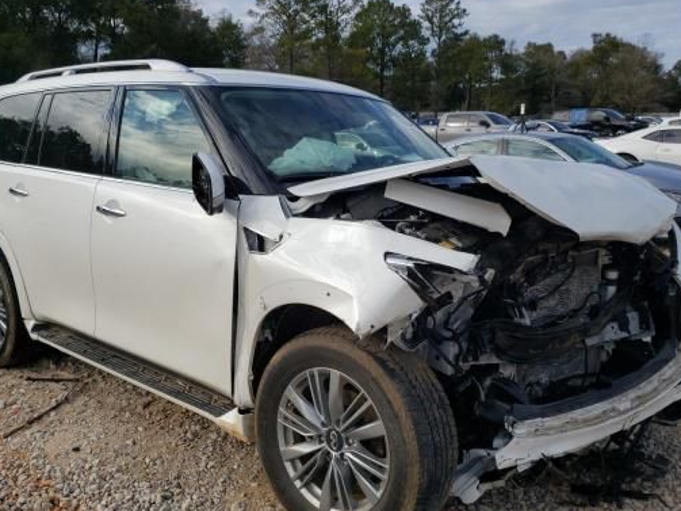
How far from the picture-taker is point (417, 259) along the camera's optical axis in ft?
8.27

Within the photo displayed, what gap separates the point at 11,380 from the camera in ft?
15.2

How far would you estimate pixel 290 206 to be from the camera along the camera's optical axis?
2.99 m

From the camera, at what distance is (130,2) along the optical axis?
2470 inches

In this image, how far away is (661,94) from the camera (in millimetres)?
76155

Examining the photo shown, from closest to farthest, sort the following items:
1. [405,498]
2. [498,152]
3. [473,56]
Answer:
[405,498] < [498,152] < [473,56]

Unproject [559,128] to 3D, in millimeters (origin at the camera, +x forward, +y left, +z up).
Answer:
(30504, -9579, 5558)

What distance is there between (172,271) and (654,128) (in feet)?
51.4

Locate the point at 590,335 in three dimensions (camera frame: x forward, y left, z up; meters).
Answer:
(3.09, -1.11, -0.36)

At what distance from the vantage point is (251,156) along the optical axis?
3.22 meters

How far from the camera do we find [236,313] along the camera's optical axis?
3051 mm

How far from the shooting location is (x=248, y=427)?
10.1 ft

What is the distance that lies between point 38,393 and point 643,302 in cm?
362

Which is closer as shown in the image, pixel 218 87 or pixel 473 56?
pixel 218 87

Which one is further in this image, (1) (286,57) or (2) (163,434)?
(1) (286,57)

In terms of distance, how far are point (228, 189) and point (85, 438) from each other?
1740 millimetres

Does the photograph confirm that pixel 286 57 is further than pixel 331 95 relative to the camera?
Yes

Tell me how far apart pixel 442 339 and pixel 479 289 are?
0.83ft

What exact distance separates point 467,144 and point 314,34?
2503 inches

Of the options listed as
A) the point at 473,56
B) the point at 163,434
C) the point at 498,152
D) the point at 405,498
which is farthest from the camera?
the point at 473,56

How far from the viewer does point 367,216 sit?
300 cm

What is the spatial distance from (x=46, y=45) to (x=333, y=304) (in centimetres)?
6602

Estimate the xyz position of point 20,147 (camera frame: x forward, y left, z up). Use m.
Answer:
(4.46, 2.07, 0.70)
